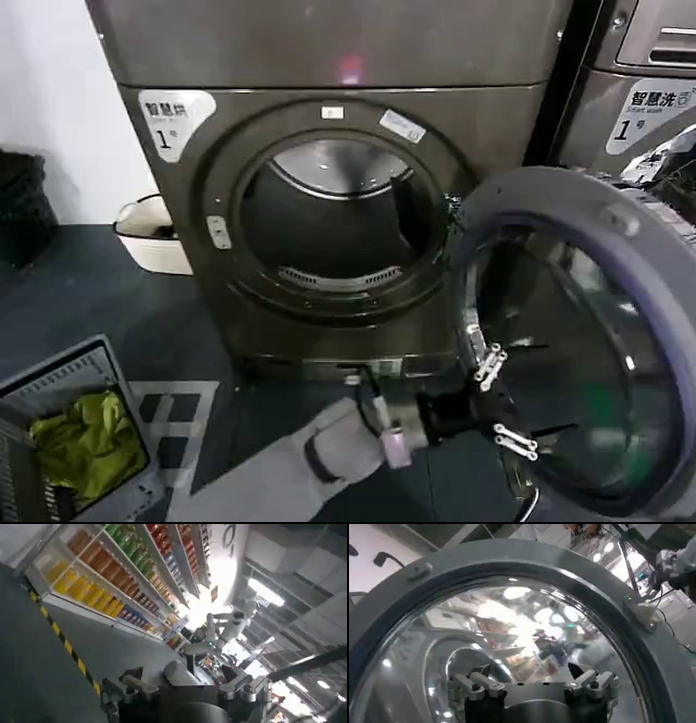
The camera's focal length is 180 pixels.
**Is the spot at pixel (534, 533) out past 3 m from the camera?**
yes

